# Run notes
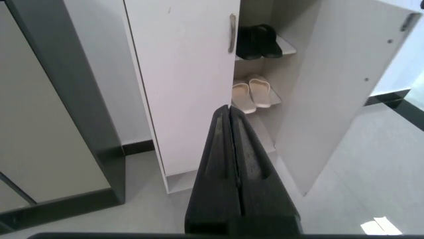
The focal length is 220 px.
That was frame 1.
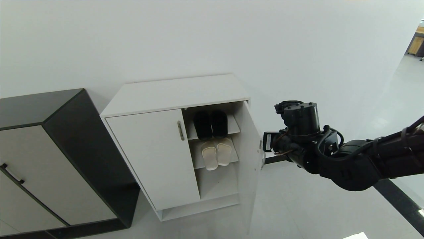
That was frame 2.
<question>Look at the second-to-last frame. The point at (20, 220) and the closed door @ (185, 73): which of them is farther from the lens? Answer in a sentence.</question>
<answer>That would be the point at (20, 220).</answer>
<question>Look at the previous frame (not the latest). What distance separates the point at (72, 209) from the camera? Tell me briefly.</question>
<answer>Close to 876 mm.</answer>
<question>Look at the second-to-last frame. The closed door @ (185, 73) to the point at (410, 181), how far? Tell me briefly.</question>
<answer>Approximately 1188 mm.</answer>
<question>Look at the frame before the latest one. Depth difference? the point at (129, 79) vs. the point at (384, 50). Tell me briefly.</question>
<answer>Just about 393 mm.</answer>
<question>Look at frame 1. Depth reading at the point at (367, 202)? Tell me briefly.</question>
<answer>Depth: 958 mm.</answer>
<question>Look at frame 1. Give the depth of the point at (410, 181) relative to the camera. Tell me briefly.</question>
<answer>Close to 1032 mm.</answer>
